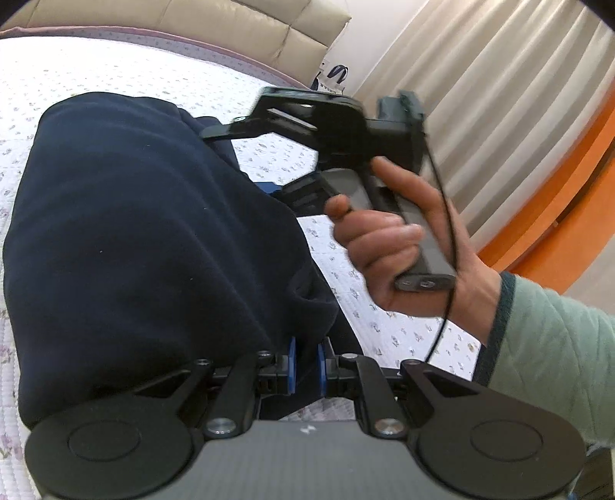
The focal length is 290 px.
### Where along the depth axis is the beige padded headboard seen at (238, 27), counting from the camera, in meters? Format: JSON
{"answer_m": 1.008}

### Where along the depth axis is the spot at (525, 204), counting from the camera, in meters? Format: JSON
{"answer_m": 0.935}

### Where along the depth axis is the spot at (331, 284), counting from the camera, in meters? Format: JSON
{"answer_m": 0.358}

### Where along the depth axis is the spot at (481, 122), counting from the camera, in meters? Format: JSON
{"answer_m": 1.051}

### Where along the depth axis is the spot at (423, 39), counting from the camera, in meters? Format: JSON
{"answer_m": 1.273}

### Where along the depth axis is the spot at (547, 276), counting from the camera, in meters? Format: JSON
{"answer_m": 0.839}

